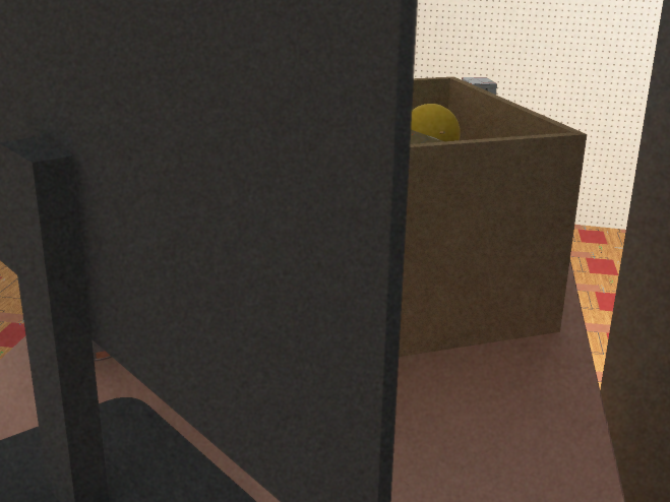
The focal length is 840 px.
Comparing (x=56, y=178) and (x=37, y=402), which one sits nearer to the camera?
(x=56, y=178)

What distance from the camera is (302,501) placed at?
0.400 metres

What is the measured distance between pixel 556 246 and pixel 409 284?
0.165m

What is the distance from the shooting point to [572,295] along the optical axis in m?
0.994

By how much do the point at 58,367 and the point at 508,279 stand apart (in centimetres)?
47.6

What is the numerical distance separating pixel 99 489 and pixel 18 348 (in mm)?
302

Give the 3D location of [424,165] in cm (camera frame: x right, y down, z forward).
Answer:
(8.3, -8.0, 77.8)

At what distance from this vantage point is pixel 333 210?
0.328m

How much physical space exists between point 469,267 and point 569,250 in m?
0.116

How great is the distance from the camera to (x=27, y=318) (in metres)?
0.578

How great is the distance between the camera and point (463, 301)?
2.792 ft

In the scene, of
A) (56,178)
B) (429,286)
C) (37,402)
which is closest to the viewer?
(56,178)

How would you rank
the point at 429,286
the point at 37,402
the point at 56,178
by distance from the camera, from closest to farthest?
the point at 56,178 < the point at 37,402 < the point at 429,286

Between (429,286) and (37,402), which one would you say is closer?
(37,402)

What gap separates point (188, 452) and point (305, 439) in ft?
1.067

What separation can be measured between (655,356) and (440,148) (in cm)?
52.4

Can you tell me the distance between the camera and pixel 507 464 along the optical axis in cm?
69.1

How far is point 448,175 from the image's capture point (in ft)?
2.594

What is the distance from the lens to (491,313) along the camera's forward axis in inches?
34.19

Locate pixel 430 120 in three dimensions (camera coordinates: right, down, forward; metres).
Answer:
(0.108, -0.147, 0.940)

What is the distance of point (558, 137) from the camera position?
814mm

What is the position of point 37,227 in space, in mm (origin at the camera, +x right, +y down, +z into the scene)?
(-184, -15, 519)
